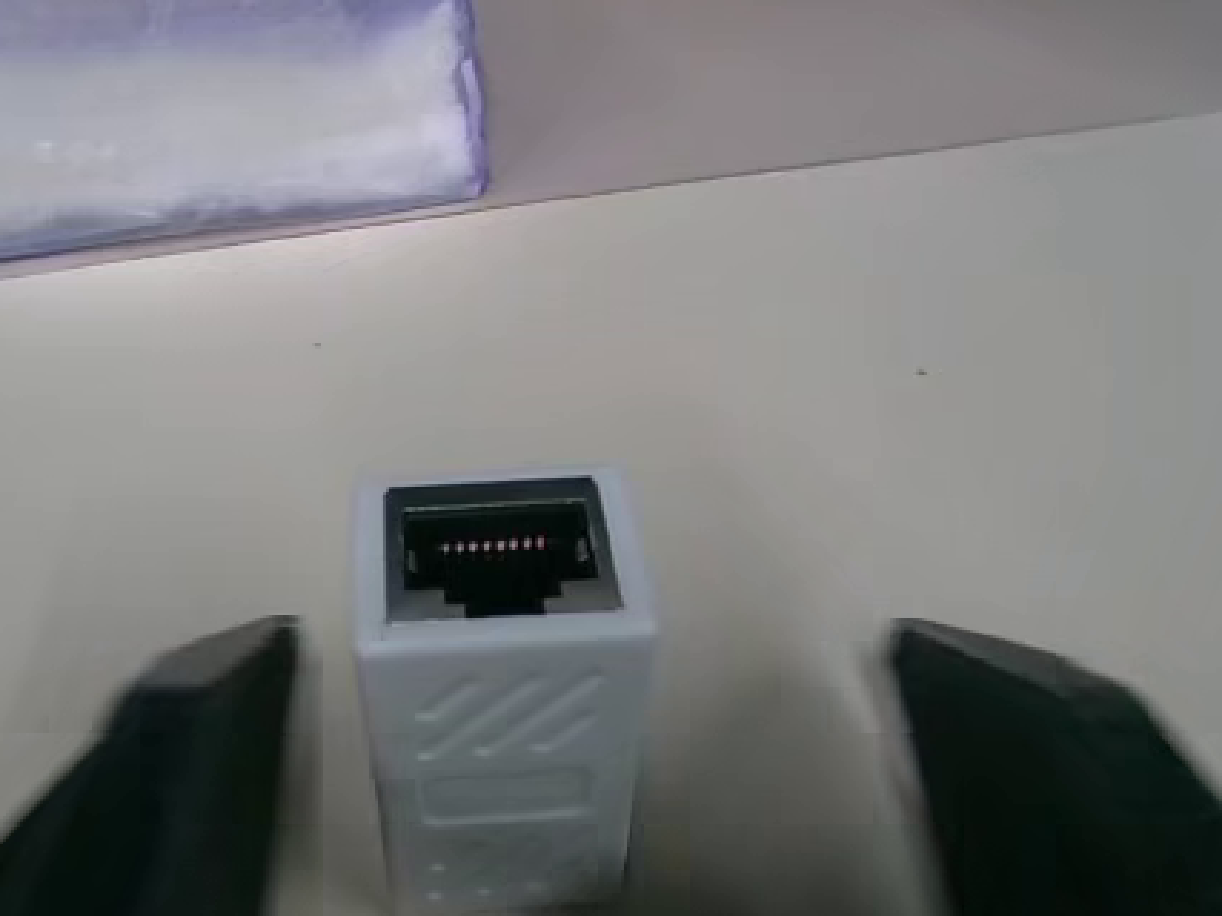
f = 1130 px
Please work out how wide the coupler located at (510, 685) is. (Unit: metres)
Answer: 0.021m
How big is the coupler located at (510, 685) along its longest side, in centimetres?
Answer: 3.5cm
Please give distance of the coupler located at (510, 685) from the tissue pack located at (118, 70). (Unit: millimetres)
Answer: 119mm
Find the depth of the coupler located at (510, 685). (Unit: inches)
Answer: 3.1in
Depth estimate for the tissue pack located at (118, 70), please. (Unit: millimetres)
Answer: 152mm
